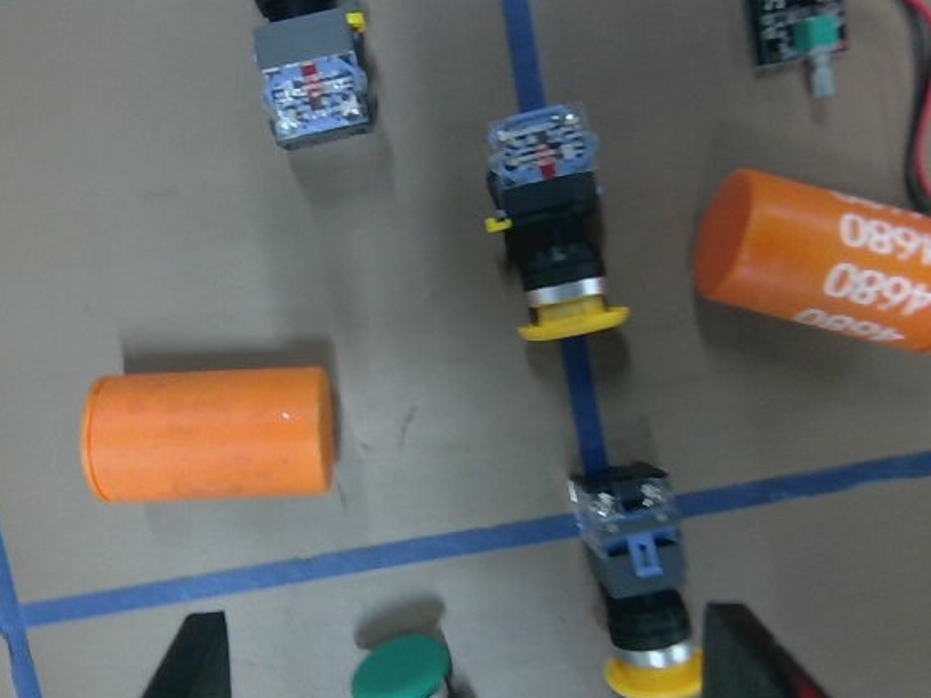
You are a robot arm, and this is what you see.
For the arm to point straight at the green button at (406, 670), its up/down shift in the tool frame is 7.7 cm down.
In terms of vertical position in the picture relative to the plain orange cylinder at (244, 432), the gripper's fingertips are further down.
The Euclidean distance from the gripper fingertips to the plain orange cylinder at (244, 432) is 12.1 cm.
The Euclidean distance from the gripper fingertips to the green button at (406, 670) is 14.4 cm.
